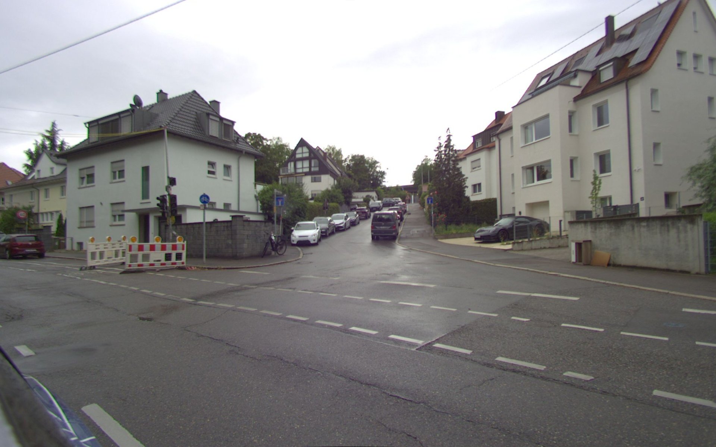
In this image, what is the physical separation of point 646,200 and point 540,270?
577 inches

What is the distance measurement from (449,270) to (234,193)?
2093 cm

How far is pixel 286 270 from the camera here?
45.4 ft

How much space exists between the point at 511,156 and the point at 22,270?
32.2m

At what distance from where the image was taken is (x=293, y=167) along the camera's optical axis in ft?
230

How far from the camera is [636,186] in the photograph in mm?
21039

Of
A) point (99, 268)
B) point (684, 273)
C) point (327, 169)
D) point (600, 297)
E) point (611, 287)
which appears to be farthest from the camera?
point (327, 169)

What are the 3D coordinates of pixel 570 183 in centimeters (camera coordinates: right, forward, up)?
(1422, 2430, 247)

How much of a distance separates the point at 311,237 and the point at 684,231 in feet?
59.0

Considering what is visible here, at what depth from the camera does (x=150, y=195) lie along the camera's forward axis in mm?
24330

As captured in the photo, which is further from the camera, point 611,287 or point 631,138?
point 631,138

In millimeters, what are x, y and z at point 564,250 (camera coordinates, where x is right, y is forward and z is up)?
(9661, 16989, -1244)

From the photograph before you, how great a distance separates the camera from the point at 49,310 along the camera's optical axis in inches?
292

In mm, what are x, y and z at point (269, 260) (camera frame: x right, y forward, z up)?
(-3855, 17160, -1716)

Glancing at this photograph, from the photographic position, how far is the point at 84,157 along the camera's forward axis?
2866 cm

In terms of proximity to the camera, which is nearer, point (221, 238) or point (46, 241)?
point (221, 238)

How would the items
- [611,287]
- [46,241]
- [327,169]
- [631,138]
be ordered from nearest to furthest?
1. [611,287]
2. [631,138]
3. [46,241]
4. [327,169]

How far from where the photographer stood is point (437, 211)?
1195 inches

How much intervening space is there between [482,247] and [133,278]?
16.1 metres

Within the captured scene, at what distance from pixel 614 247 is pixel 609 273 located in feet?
7.57

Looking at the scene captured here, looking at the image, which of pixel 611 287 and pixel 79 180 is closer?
pixel 611 287

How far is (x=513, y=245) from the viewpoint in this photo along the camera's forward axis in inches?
753

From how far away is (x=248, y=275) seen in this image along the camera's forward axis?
508 inches
